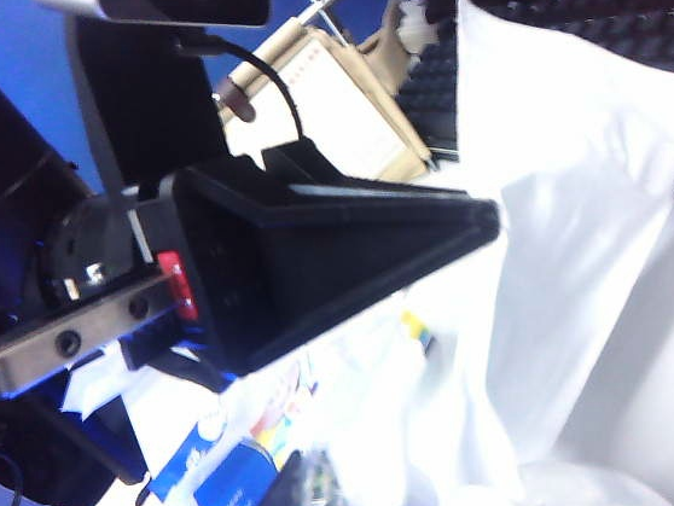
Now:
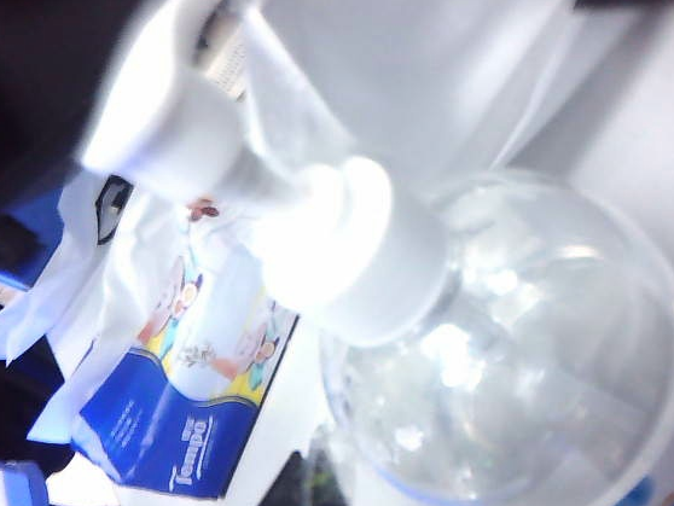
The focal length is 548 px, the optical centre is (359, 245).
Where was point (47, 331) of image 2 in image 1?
[123, 392]
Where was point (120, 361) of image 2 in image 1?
[231, 449]
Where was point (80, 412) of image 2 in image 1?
[193, 493]
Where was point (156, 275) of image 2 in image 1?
[271, 374]
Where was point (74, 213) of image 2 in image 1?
hidden
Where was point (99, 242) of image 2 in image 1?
hidden
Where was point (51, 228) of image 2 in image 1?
hidden
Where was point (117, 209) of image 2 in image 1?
hidden
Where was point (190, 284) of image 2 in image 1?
[304, 388]
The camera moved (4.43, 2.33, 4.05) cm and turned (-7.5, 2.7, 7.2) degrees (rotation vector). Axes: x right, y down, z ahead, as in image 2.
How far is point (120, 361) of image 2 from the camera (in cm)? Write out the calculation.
Same point in image 1: (231, 449)
Lens distortion: small
Without the rotation = (231, 449) rotated by (7.5, -2.7, -7.2) degrees = (231, 388)
Parallax in x = 231 - 120 = 111 px
Pixels from centre = 231 - 359 = -128 px
Depth = (focal length * move right - pixels from centre * move ahead) / parallax = (548 * 4.43 - (-128) * 4.05) / 111 = (2427.64 - (-518.4)) / 111 = 2946.04 / 111 = 26.5 cm
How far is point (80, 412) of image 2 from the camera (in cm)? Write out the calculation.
Same point in image 1: (193, 493)
Lens distortion: small
Without the rotation = (193, 493) rotated by (7.5, -2.7, -7.2) degrees = (201, 433)
Parallax in x = 201 - 80 = 121 px
Pixels from centre = 201 - 359 = -158 px
Depth = (focal length * move right - pixels from centre * move ahead) / parallax = (548 * 4.43 - (-158) * 4.05) / 121 = (2427.64 - (-639.9)) / 121 = 3067.54 / 121 = 25.4 cm
